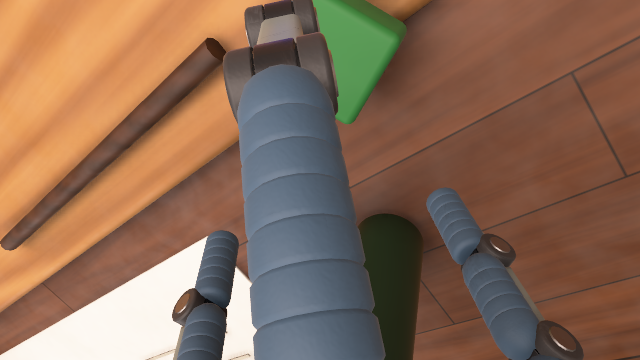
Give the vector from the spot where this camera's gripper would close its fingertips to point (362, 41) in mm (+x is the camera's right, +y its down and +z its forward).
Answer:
(27, -85, 79)

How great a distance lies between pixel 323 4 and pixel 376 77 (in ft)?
0.18

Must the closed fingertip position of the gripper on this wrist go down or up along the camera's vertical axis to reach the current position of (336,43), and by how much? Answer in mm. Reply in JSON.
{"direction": "up", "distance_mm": 85}

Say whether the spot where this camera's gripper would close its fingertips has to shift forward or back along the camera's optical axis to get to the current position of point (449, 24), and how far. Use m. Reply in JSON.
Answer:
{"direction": "forward", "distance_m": 0.122}

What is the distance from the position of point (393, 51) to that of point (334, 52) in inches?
1.49

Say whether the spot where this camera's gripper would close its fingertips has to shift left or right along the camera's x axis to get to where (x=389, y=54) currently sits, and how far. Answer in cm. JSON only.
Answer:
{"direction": "right", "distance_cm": 4.4}

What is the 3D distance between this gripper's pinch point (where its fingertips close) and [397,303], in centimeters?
16.9

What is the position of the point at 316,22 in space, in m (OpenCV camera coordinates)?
(-0.001, -0.040, 0.102)

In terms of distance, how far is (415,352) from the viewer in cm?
48.7

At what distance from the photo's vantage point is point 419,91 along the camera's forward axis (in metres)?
0.33

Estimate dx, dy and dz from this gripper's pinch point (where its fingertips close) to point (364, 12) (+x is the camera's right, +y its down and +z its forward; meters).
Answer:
(0.028, -0.102, 0.077)

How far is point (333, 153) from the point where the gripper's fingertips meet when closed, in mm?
118

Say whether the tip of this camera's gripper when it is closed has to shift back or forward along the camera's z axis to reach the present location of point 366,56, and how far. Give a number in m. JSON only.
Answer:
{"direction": "forward", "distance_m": 0.083}

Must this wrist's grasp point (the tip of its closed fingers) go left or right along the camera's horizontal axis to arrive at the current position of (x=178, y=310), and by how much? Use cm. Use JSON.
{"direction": "left", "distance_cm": 5.7}

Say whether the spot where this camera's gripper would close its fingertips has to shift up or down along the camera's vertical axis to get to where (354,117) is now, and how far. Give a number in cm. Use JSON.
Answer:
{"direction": "up", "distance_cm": 4.1}

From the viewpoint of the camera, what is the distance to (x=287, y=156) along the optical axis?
0.06 meters

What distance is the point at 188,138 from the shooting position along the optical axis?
0.39 metres

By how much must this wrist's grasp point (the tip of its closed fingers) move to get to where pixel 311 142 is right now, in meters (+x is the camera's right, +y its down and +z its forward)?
(-0.001, -0.002, -0.120)

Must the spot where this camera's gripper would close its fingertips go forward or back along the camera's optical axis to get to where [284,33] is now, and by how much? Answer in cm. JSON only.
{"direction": "back", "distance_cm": 9.2}

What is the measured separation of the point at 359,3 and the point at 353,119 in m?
0.08
